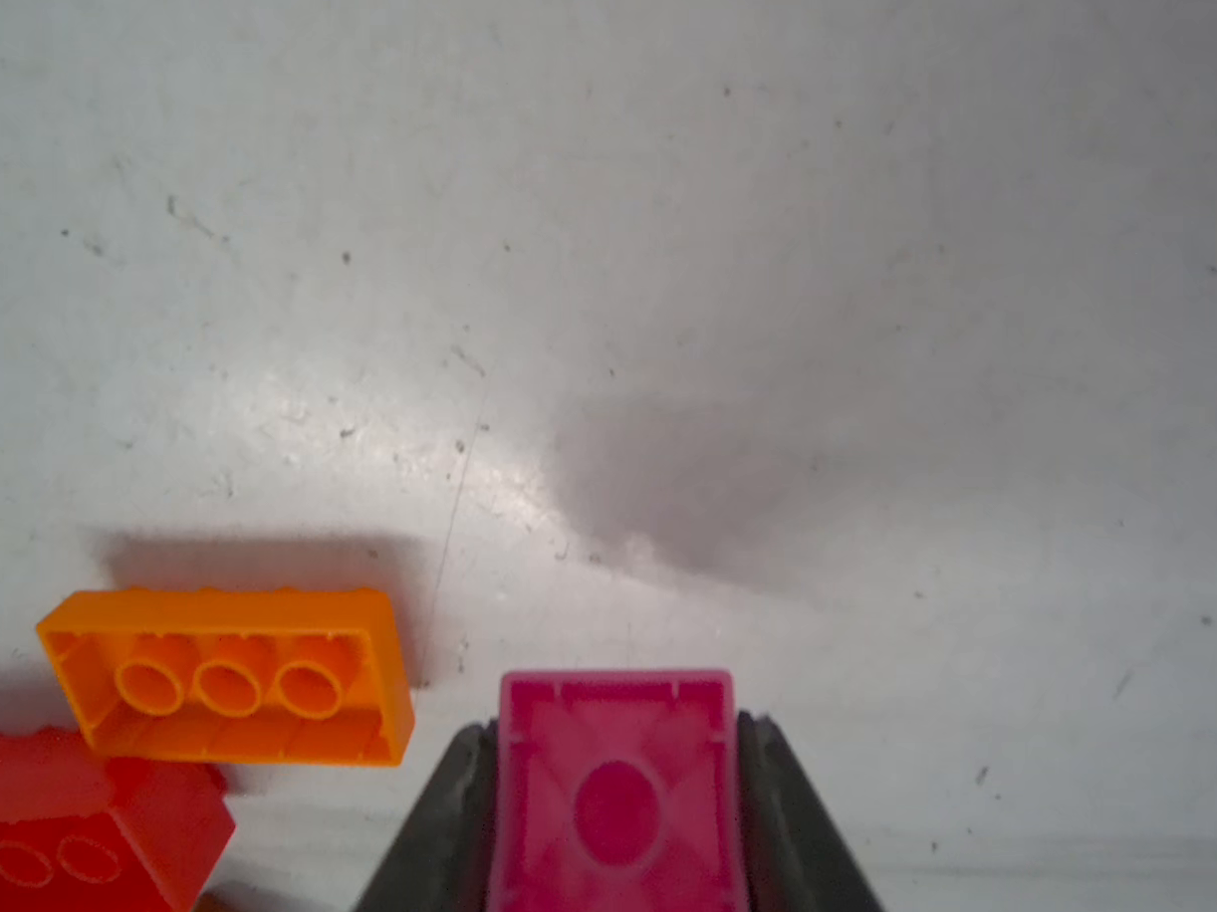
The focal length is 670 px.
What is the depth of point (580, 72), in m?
0.097
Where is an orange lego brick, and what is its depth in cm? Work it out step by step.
Pixel: (206, 675)
Edges: (226, 592), (226, 762)
Size in the image = 762 - 592 = 170 px
True size ≈ 3.3 cm
Distance from the camera = focal length * true size / size in the image = 670 * 3.3 / 170 = 13.0 cm
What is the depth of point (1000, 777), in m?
0.138
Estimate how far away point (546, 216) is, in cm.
10.4
